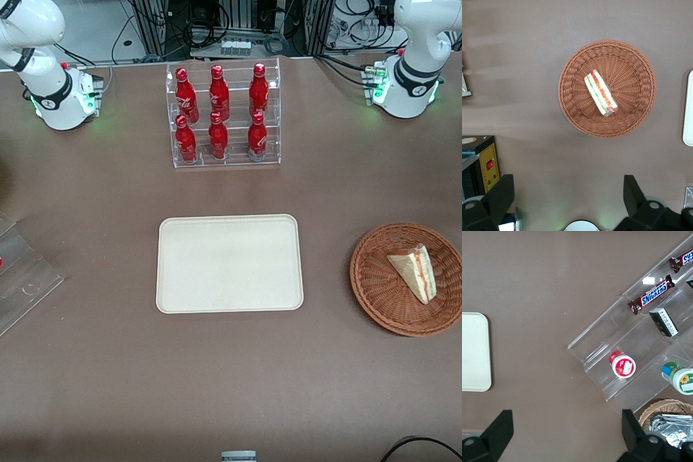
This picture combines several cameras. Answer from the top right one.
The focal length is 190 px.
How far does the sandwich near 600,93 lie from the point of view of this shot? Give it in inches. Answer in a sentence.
The estimated depth of the sandwich near 600,93 from the camera is 20.7in.
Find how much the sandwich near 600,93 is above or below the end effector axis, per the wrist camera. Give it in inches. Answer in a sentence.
To line the gripper up with the sandwich near 600,93 in its own frame, it must move 2.3in up.
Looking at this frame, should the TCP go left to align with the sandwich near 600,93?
No.
